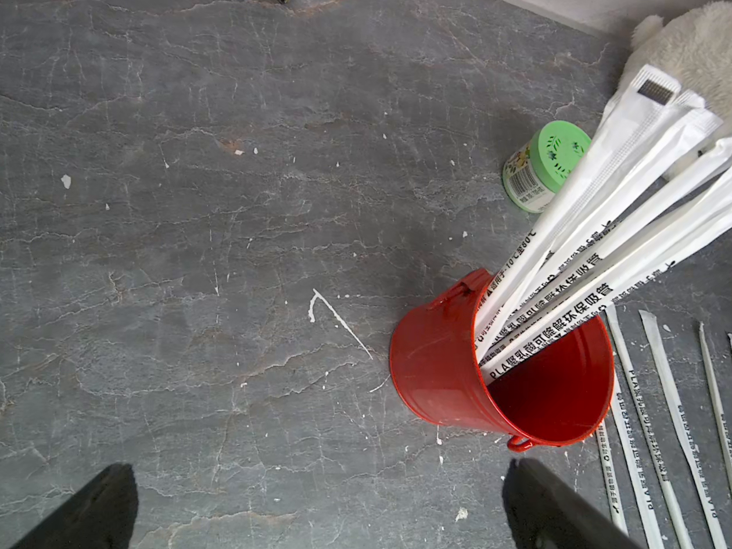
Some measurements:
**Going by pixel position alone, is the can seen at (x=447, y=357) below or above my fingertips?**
above

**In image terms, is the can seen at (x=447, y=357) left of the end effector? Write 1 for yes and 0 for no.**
0

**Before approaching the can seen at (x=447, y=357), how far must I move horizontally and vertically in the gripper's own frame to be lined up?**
7.4 cm to the right, then 6.2 cm down

